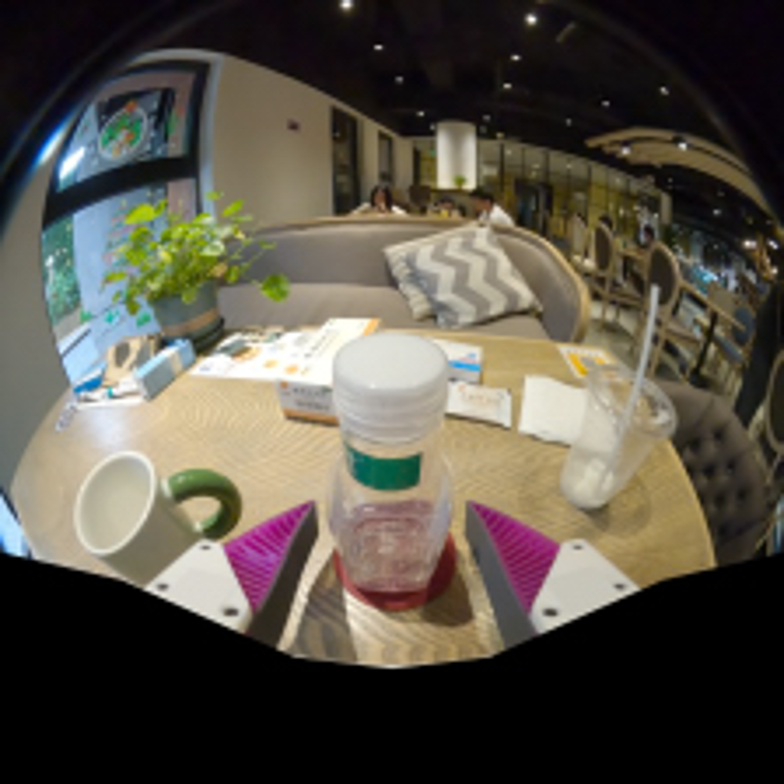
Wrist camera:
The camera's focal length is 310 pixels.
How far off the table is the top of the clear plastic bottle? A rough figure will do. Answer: about 17cm
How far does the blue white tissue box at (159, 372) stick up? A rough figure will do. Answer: about 4cm
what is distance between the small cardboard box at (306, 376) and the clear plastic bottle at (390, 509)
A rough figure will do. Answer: about 21cm
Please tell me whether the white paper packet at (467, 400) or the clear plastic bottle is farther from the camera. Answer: the white paper packet
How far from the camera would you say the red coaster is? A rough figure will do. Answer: about 19cm
